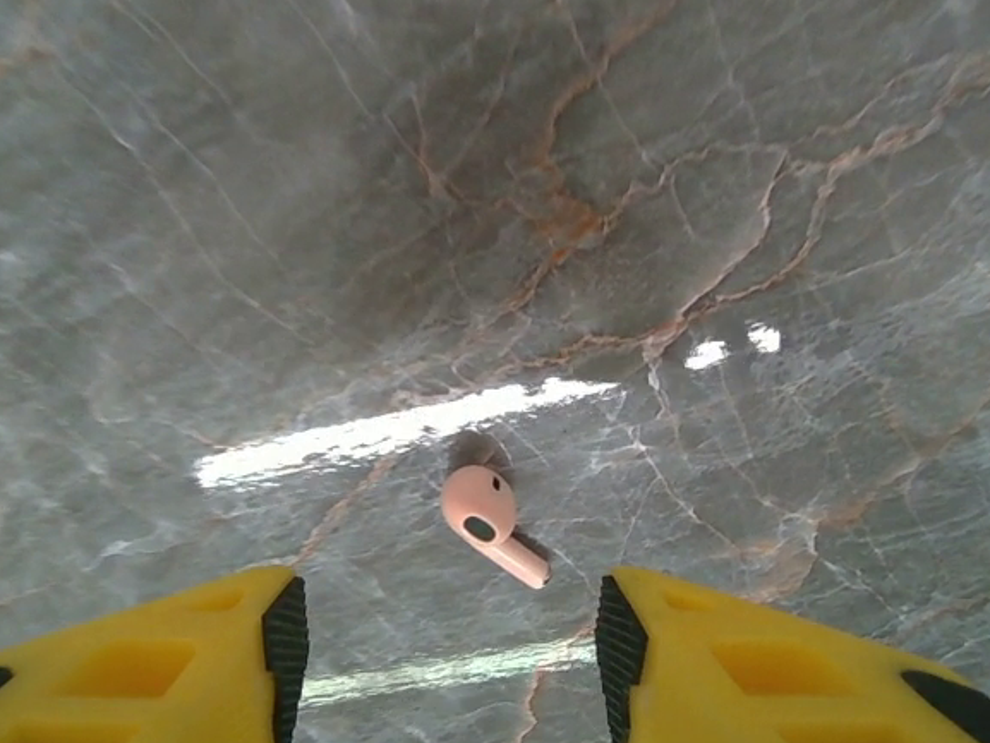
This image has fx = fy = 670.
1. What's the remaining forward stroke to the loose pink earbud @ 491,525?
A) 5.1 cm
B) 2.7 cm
B
